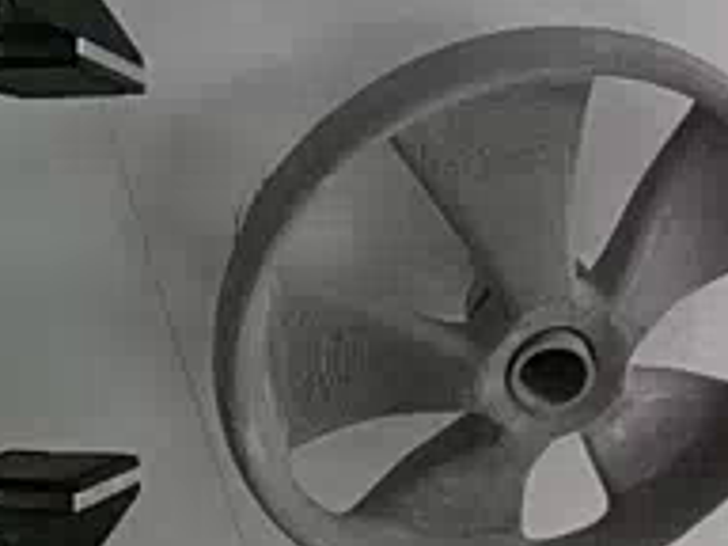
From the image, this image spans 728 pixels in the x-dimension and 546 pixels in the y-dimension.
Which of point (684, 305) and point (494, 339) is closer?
point (494, 339)

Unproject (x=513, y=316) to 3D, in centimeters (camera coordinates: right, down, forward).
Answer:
(6.5, 1.9, 35.0)

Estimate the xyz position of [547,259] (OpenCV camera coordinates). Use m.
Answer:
(0.078, -0.006, 0.339)

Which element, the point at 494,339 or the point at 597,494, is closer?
the point at 494,339

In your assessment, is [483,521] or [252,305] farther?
[483,521]

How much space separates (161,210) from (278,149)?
2.80 inches

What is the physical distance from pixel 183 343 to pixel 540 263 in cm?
23.0

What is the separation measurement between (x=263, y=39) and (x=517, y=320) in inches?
7.23

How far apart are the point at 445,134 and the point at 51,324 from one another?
0.273 m

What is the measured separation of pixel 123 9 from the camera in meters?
0.402

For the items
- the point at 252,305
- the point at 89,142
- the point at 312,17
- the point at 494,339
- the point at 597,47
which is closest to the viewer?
the point at 597,47

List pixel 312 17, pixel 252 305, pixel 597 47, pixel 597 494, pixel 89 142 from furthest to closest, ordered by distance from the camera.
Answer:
pixel 597 494 > pixel 89 142 > pixel 312 17 > pixel 252 305 > pixel 597 47

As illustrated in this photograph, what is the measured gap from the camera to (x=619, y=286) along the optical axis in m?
0.359

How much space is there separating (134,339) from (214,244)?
76 millimetres

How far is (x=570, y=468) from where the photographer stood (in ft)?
1.716

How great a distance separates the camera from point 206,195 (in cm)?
44.3

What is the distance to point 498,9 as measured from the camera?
394 millimetres

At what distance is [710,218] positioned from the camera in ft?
1.139

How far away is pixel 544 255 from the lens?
33.7 cm

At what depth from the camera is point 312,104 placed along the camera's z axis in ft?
1.374

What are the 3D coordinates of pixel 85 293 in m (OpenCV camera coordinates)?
(-0.149, 0.011, 0.471)

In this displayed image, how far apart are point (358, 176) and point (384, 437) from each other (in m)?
0.172

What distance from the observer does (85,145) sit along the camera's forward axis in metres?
0.433
